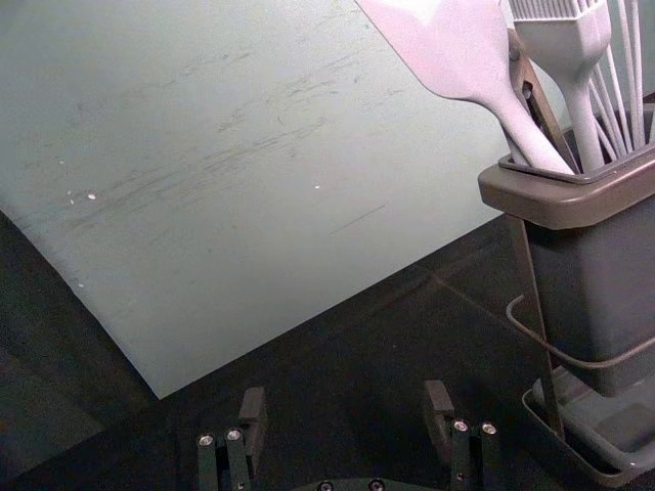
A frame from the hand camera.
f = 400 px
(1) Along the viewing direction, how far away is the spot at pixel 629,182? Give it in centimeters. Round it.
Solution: approx. 14 centimeters
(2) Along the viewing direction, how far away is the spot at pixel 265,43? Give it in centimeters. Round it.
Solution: approx. 60 centimeters
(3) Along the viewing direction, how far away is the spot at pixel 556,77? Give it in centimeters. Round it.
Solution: approx. 15 centimeters
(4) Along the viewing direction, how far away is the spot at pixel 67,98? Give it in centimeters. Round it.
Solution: approx. 54 centimeters
